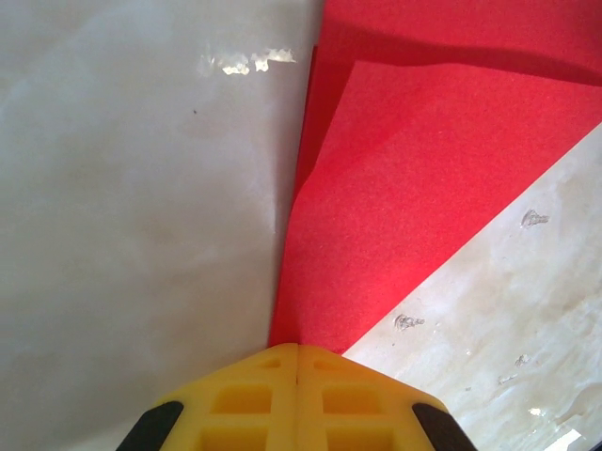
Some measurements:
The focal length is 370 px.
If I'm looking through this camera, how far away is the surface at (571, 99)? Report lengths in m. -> ~0.103 meters.
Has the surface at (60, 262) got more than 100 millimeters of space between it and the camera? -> No.
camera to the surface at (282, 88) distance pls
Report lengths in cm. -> ~6.7 centimeters.
